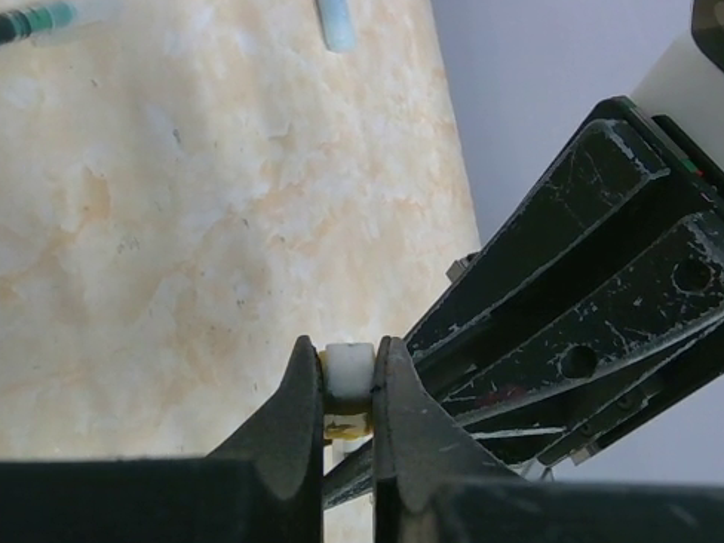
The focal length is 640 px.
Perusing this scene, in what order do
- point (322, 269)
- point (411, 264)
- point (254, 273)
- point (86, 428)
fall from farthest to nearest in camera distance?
point (411, 264) → point (322, 269) → point (254, 273) → point (86, 428)

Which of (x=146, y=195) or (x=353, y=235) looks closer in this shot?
(x=146, y=195)

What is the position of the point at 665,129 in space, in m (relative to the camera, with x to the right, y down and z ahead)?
(0.078, -0.037, 0.165)

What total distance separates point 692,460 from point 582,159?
583mm

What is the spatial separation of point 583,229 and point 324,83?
0.285 meters

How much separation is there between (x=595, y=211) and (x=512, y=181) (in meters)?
0.521

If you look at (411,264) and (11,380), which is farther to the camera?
(411,264)

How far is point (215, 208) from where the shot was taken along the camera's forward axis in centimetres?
30.5

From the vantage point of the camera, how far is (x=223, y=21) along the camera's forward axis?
331 mm

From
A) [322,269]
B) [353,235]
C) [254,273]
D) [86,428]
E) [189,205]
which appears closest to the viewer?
[86,428]

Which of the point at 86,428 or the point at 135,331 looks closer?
the point at 86,428

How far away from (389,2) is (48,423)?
0.428m

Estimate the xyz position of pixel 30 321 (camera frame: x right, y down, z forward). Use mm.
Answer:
(-113, 17, 216)

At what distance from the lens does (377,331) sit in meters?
0.422

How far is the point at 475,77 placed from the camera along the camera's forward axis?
2.167ft

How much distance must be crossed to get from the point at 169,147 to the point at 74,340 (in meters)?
0.099

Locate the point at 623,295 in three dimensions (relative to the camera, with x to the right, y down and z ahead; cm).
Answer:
(6.2, 0.6, 15.3)

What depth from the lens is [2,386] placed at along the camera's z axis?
0.669ft

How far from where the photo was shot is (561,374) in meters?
0.159

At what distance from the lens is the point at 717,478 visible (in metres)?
0.621

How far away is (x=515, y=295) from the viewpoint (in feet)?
0.555

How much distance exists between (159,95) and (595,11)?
47.4cm

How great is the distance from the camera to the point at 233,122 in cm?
32.5
